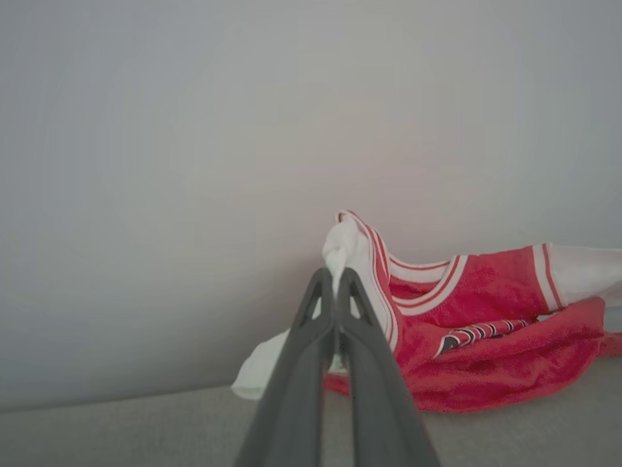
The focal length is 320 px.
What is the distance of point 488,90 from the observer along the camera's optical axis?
224mm

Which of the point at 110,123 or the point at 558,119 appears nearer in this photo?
the point at 110,123

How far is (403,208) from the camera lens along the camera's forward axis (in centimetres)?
27.4

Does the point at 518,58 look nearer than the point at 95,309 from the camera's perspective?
Yes

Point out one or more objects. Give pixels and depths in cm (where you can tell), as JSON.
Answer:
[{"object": "plain pale wall", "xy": [248, 129], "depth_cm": 20.7}, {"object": "garment", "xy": [494, 350]}]

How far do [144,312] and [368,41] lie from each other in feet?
0.907

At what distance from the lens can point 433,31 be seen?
7.98 inches

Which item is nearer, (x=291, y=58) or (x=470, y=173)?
(x=291, y=58)

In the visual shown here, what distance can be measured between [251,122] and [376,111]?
0.280 ft

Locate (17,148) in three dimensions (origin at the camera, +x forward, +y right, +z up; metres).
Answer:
(0.204, -0.183, 0.053)

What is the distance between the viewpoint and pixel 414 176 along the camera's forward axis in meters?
0.257

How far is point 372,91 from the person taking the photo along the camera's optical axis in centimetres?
20.7

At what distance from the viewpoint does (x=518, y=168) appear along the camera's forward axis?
276 mm

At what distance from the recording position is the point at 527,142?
10.27 inches

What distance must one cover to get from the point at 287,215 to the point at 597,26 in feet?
0.909

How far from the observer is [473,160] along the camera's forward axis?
0.855ft

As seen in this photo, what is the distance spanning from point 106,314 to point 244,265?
0.394ft

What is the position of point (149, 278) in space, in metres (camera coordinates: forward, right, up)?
(0.261, -0.126, -0.035)
